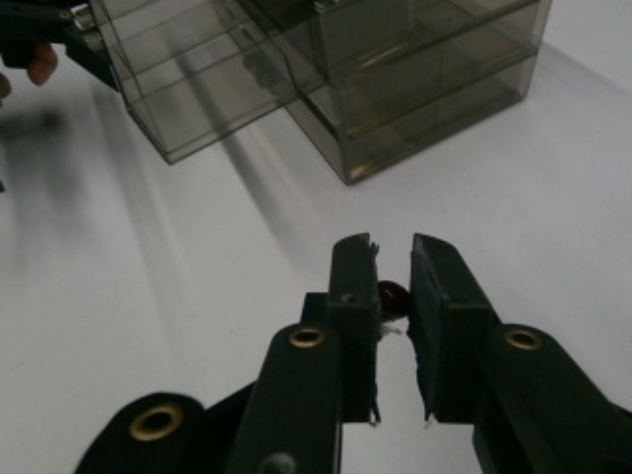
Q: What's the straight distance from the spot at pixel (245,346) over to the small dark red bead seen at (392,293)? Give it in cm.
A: 12.3 centimeters
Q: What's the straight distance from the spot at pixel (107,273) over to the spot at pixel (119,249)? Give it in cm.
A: 1.6 centimeters
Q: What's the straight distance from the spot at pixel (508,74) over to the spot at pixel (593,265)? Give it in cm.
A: 12.1 centimeters
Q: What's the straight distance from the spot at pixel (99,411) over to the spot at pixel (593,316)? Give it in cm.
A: 22.6 centimeters
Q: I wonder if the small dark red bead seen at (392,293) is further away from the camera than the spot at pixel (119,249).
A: No.
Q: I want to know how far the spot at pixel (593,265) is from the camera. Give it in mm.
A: 193 millimeters.
